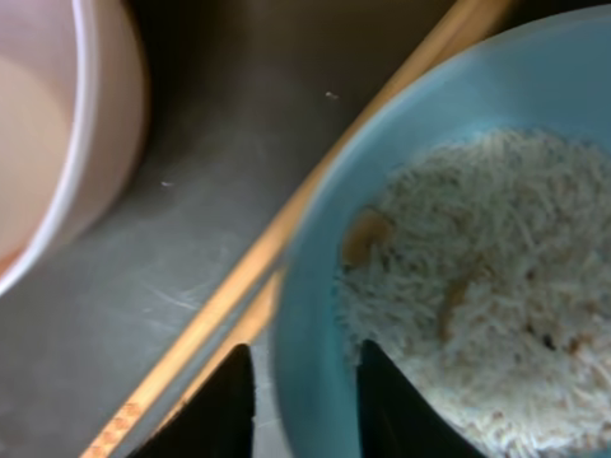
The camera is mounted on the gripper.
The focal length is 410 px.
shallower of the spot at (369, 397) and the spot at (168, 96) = spot at (369, 397)
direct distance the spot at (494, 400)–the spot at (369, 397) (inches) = 2
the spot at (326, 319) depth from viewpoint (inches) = 4
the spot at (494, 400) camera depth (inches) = 4
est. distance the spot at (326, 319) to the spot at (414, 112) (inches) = 2
